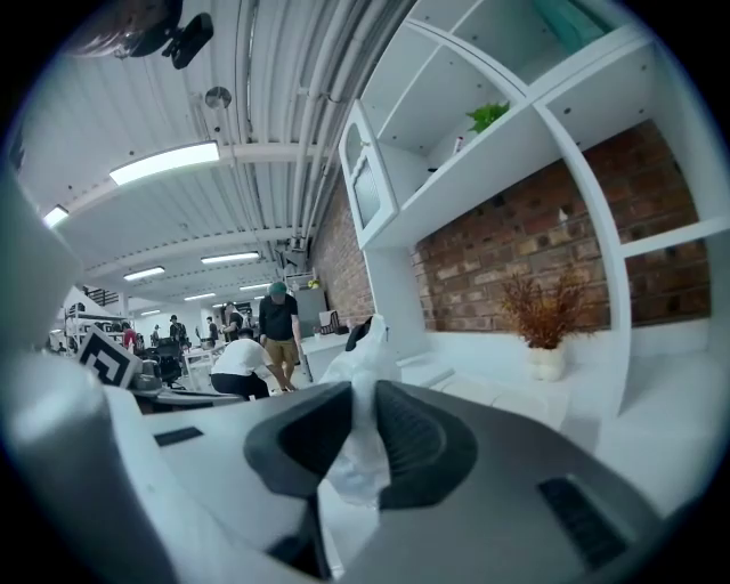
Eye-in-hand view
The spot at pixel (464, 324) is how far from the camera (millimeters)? 656 millimeters
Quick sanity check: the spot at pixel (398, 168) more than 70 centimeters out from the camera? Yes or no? no
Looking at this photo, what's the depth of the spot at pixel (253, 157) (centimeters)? 130.5 centimeters
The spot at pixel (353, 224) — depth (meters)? 1.530 meters
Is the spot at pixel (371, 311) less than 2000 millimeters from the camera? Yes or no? yes
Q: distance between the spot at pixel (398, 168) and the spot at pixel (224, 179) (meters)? 2.397 meters
